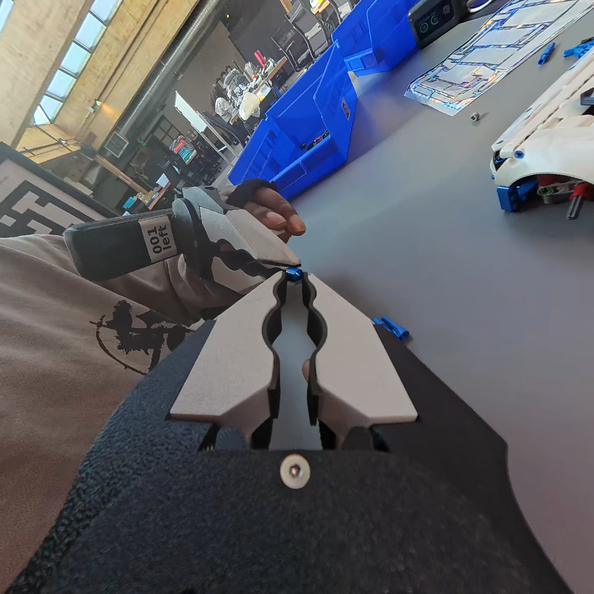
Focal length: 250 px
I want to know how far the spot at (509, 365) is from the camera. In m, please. It's 0.14 meters away.
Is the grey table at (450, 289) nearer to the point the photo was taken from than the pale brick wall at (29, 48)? Yes
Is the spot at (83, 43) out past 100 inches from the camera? Yes
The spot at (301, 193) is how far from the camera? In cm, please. 46 centimeters or so.
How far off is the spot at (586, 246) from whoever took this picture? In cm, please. Approximately 14 centimeters.
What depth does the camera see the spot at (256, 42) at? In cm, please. Close to 483 centimeters.
